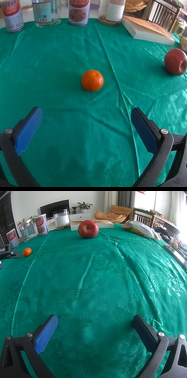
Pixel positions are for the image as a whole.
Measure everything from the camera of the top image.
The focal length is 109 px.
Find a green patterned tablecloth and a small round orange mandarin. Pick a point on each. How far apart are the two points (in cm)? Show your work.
Green patterned tablecloth: at (69, 52), depth ≈ 22.4 cm
Small round orange mandarin: at (92, 80), depth ≈ 15.7 cm
Offset across the image ≈ 7.2 cm
Depth offset = 22.4 - 15.7 = 6.7 cm
Distance = √(offset across the image² + depth offset²) = √(7.2² + 6.7²) = 9.8 cm
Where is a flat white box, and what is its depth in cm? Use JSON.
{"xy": [149, 33], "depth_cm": 28.6}
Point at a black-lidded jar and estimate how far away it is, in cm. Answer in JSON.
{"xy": [112, 7], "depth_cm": 27.9}
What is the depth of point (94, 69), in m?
0.200
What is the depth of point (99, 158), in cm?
11.0
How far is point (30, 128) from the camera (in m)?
0.084
